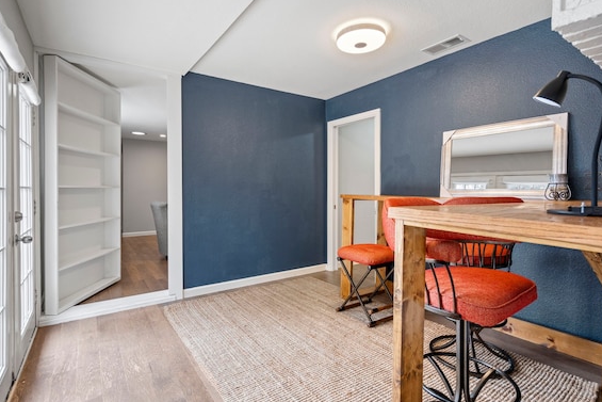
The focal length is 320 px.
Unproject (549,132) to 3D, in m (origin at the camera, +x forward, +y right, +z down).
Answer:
(2.31, 1.81, -0.50)

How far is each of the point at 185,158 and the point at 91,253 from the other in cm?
145

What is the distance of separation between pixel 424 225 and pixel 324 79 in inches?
119

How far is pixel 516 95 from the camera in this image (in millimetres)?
2474

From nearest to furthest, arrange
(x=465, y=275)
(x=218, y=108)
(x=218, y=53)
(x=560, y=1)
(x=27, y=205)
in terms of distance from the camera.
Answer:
(x=560, y=1)
(x=465, y=275)
(x=27, y=205)
(x=218, y=53)
(x=218, y=108)

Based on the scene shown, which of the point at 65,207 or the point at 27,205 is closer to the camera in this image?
the point at 27,205

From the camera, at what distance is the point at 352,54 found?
2.93 metres

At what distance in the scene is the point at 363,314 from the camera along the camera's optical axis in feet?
9.23

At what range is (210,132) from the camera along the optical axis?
3.45 m

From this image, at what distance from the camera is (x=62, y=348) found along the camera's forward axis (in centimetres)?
227

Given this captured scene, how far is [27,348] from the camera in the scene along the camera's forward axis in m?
2.21

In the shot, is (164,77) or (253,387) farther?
(164,77)

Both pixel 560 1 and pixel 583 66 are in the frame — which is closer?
pixel 560 1

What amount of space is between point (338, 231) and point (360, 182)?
2.92 ft

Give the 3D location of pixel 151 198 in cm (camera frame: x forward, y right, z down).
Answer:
(764, -361, -6)

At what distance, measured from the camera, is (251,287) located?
3613mm

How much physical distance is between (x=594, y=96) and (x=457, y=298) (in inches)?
77.0

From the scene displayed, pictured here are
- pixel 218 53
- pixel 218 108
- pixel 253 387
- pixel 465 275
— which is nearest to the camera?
pixel 465 275

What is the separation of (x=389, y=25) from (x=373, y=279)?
2.77 meters

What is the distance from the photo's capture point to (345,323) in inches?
103

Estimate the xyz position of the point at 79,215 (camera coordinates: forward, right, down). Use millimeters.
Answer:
(3243, -2274, 149)

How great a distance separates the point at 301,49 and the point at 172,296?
2690 millimetres

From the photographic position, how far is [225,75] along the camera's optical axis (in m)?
3.40
